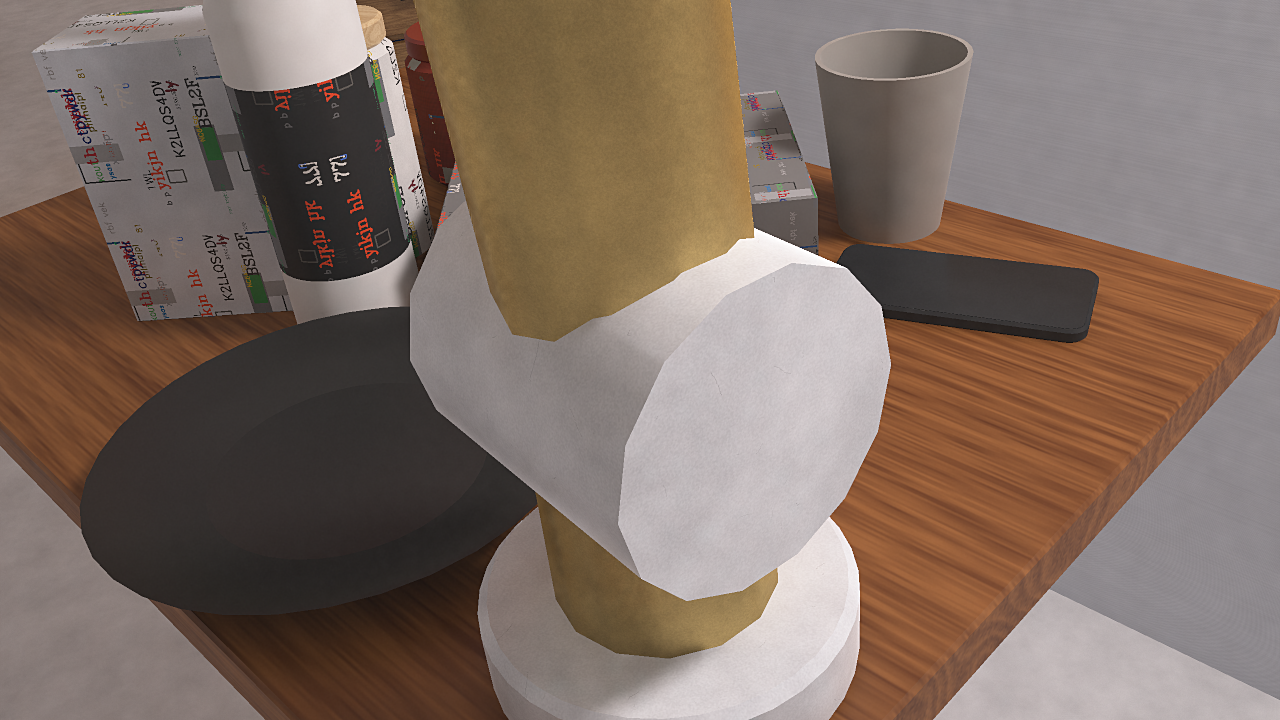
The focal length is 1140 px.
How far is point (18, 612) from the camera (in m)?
1.404
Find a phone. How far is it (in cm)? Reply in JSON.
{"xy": [976, 292], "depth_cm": 61.8}
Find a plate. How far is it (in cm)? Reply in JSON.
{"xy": [294, 477], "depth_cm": 54.5}
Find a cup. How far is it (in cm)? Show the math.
Location: (892, 128)
Edges: (894, 29), (894, 243)
Apparent size = 243 − 29 = 214 px
True size ≈ 13.1 cm
Depth = focal length × true size ÷ apparent size = 1140 × 13.1 ÷ 214 = 69.8 cm
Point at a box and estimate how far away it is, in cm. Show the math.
Location: (163, 163)
Edges: (112, 13), (202, 316)
Apparent size = √((202 − 112)² + (316 − 13)²) = 316 px
True size ≈ 17.9 cm
Depth = focal length × true size ÷ apparent size = 1140 × 17.9 ÷ 316 = 64.6 cm
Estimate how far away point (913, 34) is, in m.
0.688
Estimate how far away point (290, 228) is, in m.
0.619
